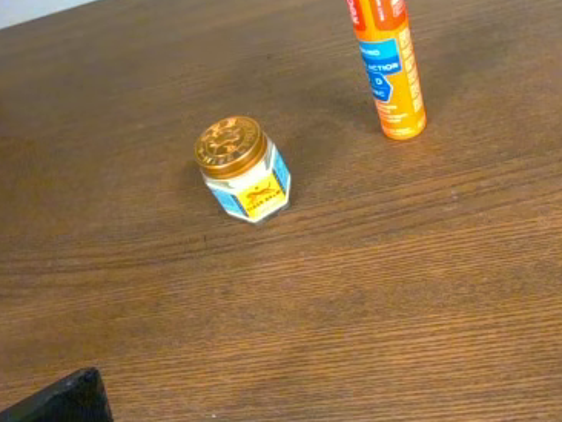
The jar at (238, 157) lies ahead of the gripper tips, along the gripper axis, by 0.18 meters.
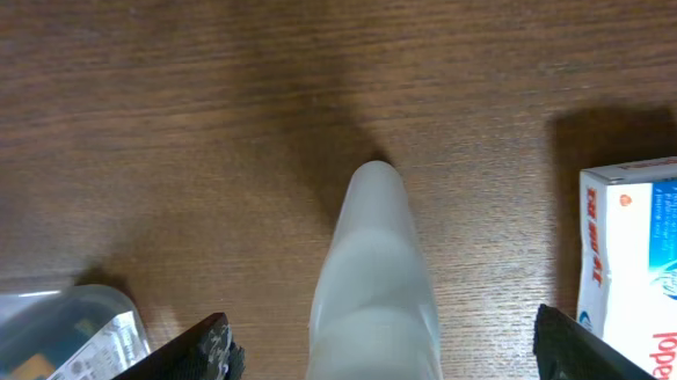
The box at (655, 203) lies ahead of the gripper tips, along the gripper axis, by 0.06 meters.
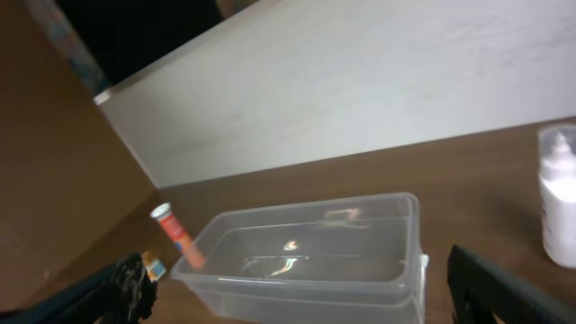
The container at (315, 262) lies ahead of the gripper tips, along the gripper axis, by 0.27 meters.
